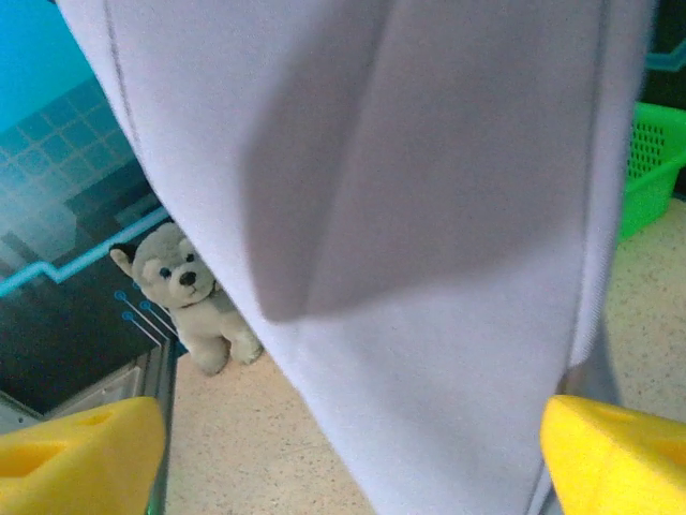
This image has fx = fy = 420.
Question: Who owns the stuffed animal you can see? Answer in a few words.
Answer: Can't tell from the photo.

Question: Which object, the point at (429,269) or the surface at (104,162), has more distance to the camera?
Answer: the surface at (104,162)

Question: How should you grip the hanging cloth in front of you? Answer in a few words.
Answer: Pinch a fold or edge gently.

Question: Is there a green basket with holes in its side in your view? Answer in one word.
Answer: Yes

